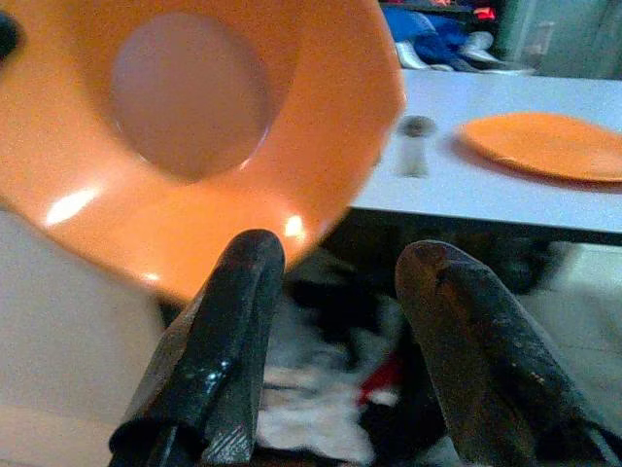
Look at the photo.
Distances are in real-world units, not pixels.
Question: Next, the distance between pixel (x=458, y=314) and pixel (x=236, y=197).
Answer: Close to 19.3cm.

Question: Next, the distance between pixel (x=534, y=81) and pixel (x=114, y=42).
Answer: Close to 95.2cm.

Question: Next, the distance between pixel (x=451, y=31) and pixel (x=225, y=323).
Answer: Close to 110.3cm.

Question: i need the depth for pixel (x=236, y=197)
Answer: Maybe 24.5cm.

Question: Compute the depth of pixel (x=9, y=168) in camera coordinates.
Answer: The depth is 17.5cm.

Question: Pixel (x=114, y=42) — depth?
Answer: That's 20.4cm.

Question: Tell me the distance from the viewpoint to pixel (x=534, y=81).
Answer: Close to 89.5cm.

